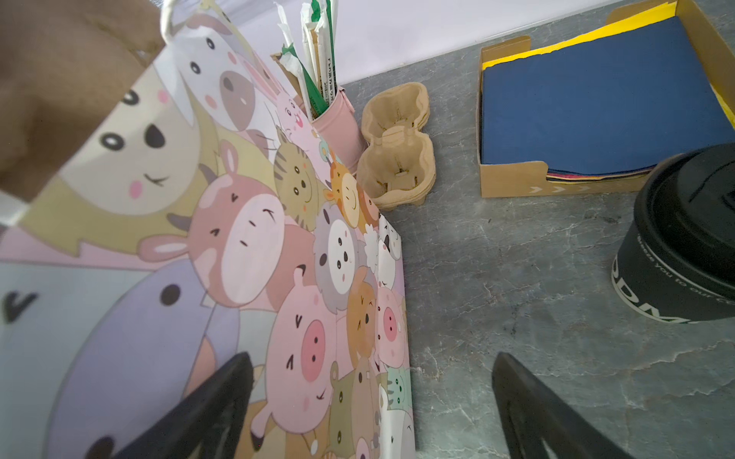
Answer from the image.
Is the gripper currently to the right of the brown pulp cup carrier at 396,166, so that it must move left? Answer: No
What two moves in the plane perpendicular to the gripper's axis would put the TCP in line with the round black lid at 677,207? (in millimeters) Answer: Right by 168 mm, up by 30 mm
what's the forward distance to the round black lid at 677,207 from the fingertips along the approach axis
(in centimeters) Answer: 6.5 cm
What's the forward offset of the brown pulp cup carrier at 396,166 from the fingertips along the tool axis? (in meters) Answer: 0.308 m
